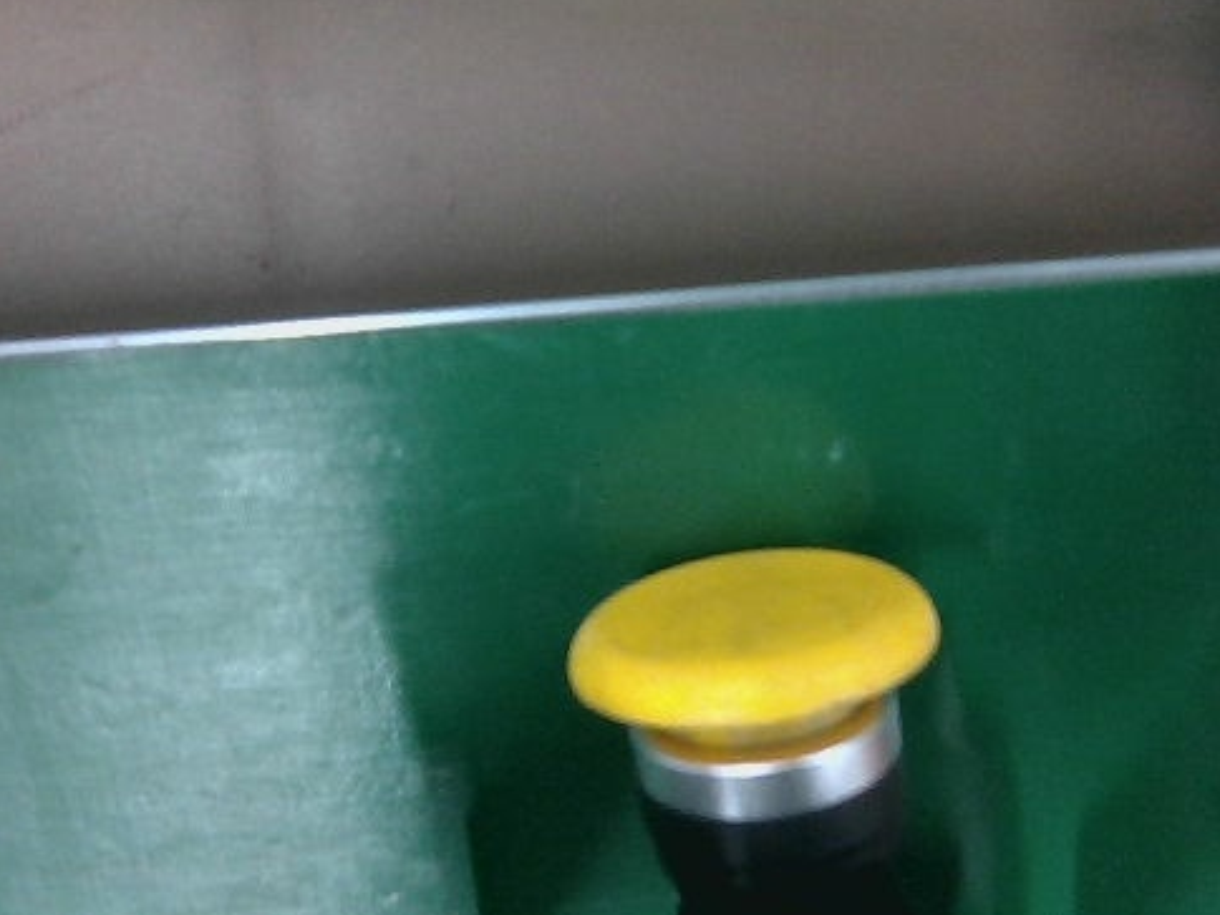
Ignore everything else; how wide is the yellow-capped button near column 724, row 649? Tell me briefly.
The real-world width of the yellow-capped button near column 724, row 649 is close to 23 mm.
